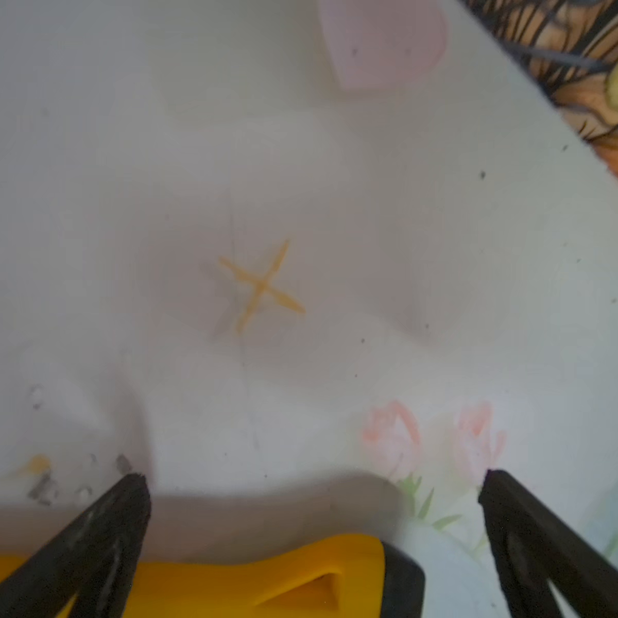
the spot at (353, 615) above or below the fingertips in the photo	below
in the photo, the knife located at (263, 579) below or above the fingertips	below
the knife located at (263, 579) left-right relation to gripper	left
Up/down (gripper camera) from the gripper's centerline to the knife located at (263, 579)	down
